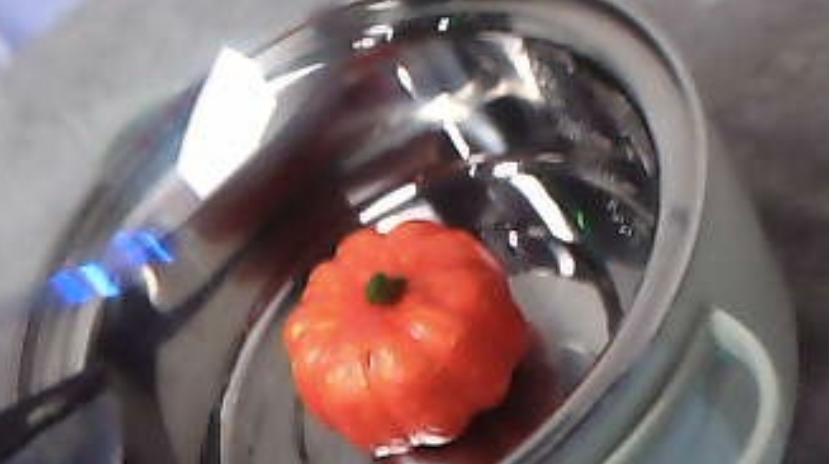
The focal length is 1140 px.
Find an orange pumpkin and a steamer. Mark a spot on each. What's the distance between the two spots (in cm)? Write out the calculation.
Orange pumpkin: at (404, 330), depth ≈ 37.0 cm
Steamer: at (695, 406), depth ≈ 30.6 cm
Offset across the image ≈ 8.5 cm
Depth offset = 37.0 - 30.6 = 6.4 cm
Distance = √(offset across the image² + depth offset²) = √(8.5² + 6.4²) = 10.6 cm
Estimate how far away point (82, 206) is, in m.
0.429
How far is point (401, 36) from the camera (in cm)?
43.4
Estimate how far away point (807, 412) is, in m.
0.409
